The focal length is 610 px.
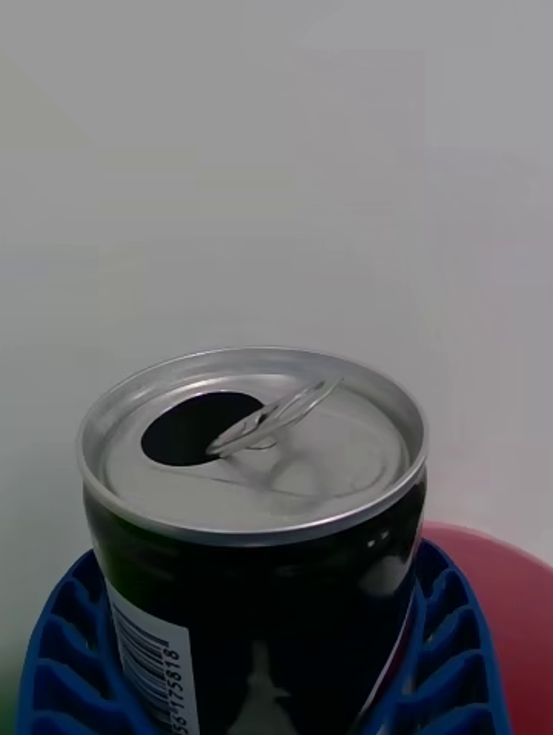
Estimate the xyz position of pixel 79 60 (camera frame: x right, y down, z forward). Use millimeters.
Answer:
(-52, -82, 156)

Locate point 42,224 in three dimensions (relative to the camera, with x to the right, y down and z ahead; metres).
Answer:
(-0.067, -0.041, 0.171)

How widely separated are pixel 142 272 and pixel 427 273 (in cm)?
13.8

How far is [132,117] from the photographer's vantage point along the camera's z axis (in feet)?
0.56

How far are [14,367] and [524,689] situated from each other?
0.36 metres

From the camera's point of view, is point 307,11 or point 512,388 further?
point 512,388

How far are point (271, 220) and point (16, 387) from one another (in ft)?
0.34

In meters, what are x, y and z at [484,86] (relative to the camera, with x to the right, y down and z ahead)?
(0.084, -0.113, 0.238)

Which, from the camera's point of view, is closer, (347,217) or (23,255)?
(23,255)

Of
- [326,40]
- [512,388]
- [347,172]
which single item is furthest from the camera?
[512,388]

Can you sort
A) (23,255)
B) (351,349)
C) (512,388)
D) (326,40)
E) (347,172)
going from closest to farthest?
(23,255)
(326,40)
(347,172)
(351,349)
(512,388)

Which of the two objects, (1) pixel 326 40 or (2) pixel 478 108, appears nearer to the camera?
(1) pixel 326 40

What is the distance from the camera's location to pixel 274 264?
22.4 centimetres

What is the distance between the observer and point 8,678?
0.824 ft

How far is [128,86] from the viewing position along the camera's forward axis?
165mm

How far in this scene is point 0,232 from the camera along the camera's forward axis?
0.542ft

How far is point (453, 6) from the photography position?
213 millimetres

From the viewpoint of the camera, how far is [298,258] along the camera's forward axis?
22.9 cm

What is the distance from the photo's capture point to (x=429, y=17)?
0.21 metres

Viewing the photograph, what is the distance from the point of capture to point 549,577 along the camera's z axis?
37.3cm

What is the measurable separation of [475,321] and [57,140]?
0.23 meters

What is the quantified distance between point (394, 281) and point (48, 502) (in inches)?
6.55

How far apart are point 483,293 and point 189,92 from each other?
190mm
